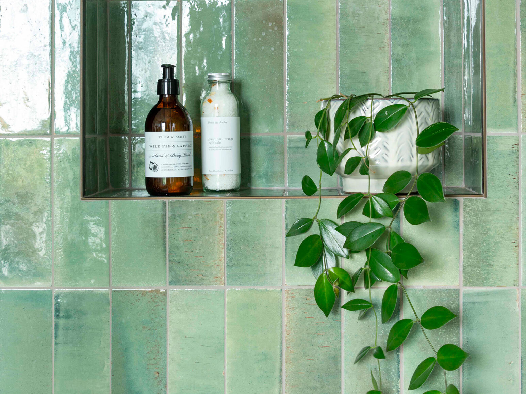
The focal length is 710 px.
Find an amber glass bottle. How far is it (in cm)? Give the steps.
Location: (168, 141)
Edges: (166, 63), (170, 193)
Size in the image = sqrt((170 - 166)^2 + (193 - 63)^2) = 130 px
Real size ≈ 18.2 cm
Depth = focal length * real size / size in the image = 710 * 18.2 / 130 = 99.4 cm
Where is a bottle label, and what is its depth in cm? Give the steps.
Location: (220, 144)
Edges: (220, 117), (221, 173)
Size in the image = sqrt((221 - 220)^2 + (173 - 117)^2) = 56 px
Real size ≈ 7.9 cm
Depth = focal length * real size / size in the image = 710 * 7.9 / 56 = 100.2 cm
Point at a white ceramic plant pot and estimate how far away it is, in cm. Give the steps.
Location: (388, 144)
Edges: (340, 175), (439, 110)
Size in the image = sqrt((439 - 340)^2 + (175 - 110)^2) = 118 px
Real size ≈ 15.8 cm
Depth = focal length * real size / size in the image = 710 * 15.8 / 118 = 95.1 cm
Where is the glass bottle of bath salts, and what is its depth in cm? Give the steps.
Location: (220, 136)
Edges: (219, 73), (221, 191)
Size in the image = sqrt((221 - 219)^2 + (191 - 73)^2) = 118 px
Real size ≈ 16.5 cm
Depth = focal length * real size / size in the image = 710 * 16.5 / 118 = 99.3 cm
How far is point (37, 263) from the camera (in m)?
0.99
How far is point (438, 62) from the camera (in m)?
1.07
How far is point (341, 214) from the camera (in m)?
0.94
